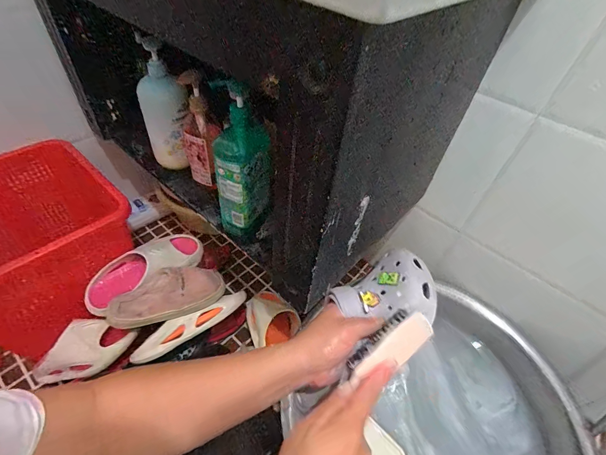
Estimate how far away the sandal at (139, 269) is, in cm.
73.0
